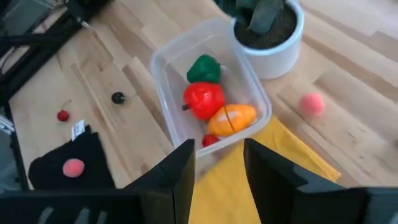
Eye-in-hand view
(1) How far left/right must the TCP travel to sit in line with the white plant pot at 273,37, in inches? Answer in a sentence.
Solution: The arm's lateral step to align the jaws with the white plant pot at 273,37 is 3.1 inches right.
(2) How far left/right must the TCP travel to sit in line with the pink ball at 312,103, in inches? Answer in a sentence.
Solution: The arm's lateral step to align the jaws with the pink ball at 312,103 is 5.2 inches right.
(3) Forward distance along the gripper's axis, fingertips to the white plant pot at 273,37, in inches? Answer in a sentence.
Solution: Ignoring sideways offset, the white plant pot at 273,37 is ahead of the fingertips along the approach axis by 7.0 inches.
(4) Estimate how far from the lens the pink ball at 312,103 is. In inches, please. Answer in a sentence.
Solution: The distance between the lens and the pink ball at 312,103 is 10.4 inches.
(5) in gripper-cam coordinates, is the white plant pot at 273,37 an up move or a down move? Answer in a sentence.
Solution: For the jaws to point directly at the white plant pot at 273,37, the camera frame direction is up.
